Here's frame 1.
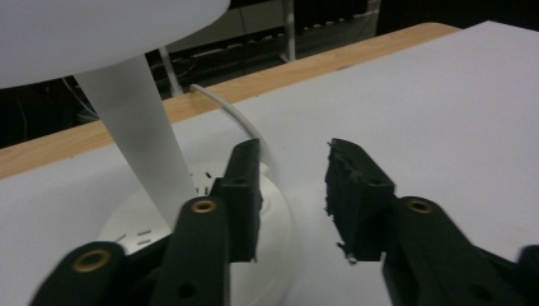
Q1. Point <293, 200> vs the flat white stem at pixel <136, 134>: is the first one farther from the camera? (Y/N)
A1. Y.

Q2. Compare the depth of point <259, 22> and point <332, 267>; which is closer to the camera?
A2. Point <332, 267>.

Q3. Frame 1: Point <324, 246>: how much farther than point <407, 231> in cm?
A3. 11.4 centimeters.

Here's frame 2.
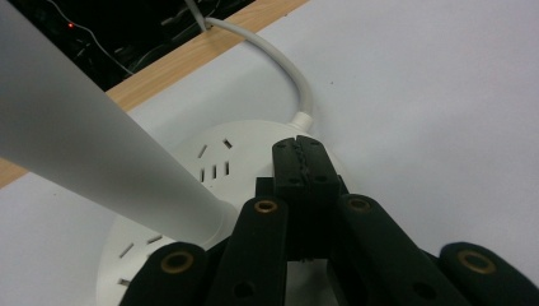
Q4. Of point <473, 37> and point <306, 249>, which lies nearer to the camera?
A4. Point <306, 249>.

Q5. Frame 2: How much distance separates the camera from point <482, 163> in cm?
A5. 12.1 centimeters.

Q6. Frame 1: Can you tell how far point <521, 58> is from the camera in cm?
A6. 33.5 centimeters.

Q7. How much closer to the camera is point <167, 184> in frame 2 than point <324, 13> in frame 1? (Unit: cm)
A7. 184.0 centimeters.

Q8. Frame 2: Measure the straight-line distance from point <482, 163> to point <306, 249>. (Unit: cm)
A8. 9.6 centimeters.

